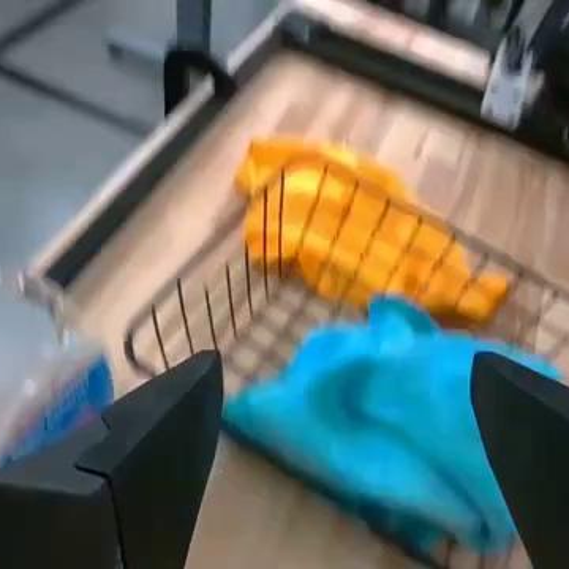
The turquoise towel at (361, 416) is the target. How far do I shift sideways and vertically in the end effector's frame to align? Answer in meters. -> right by 0.021 m, down by 0.120 m
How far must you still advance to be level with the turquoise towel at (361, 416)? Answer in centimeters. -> 16.3 cm
